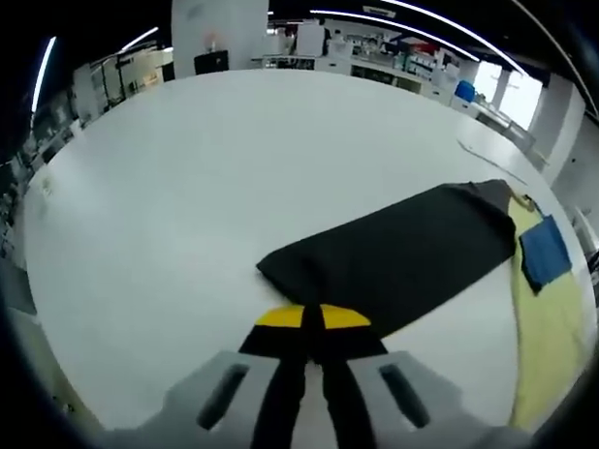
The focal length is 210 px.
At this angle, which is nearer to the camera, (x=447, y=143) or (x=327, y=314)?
(x=327, y=314)

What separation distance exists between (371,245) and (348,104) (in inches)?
15.95

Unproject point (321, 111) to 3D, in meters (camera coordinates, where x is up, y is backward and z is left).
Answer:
(0.227, -0.368, -0.042)

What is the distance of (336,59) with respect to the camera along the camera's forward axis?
1.570m

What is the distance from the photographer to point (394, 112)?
42.4 cm

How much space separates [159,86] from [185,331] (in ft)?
4.537

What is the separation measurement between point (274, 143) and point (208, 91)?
49.6 centimetres

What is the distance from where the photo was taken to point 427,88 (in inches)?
59.66

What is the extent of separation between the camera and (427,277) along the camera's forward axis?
0.143 meters

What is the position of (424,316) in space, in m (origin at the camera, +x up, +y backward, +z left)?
(-0.071, -0.123, -0.093)

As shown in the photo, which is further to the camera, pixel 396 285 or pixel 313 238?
pixel 313 238

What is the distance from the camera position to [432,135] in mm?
351

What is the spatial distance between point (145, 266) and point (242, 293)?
0.315 feet

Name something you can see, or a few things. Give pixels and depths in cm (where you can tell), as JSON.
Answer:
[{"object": "round white table", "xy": [204, 166], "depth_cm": 23.1}, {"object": "blue sleeve", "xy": [545, 252]}]

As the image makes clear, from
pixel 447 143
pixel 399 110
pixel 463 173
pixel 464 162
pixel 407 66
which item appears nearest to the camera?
pixel 463 173

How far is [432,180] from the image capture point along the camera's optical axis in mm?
236

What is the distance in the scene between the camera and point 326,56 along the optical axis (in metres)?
1.622

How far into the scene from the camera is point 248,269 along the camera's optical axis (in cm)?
14.7
